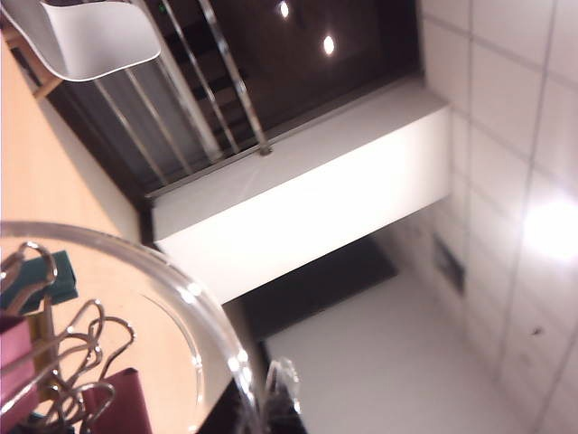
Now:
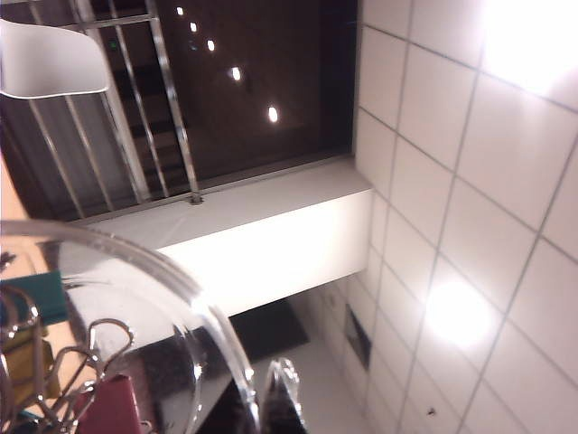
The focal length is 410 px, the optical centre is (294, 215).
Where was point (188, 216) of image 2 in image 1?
[260, 168]
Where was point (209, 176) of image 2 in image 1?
[275, 124]
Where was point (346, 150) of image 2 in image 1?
[414, 68]
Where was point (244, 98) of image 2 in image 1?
[296, 34]
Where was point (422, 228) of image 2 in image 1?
[511, 141]
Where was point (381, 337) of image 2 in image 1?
[475, 263]
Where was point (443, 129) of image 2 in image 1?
[526, 22]
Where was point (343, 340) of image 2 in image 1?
[434, 269]
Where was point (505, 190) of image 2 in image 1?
out of view
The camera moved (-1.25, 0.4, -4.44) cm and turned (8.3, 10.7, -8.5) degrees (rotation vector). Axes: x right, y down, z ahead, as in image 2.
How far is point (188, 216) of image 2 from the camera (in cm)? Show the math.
Match in image 1: (260, 168)
Lens distortion: small
Corrected for the turn = (260, 168) rotated by (-8.3, -10.7, 8.5) degrees = (185, 217)
Shift in x = 185 - 188 = -3 px, too small to triangulate
Depth: about 316.6 cm
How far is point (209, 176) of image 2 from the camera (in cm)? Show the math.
Match in image 1: (275, 124)
Lens distortion: small
Corrected for the turn = (275, 124) rotated by (-8.3, -10.7, 8.5) degrees = (208, 176)
Shift in x = 208 - 209 = -1 px, too small to triangulate
Depth: about 341.8 cm
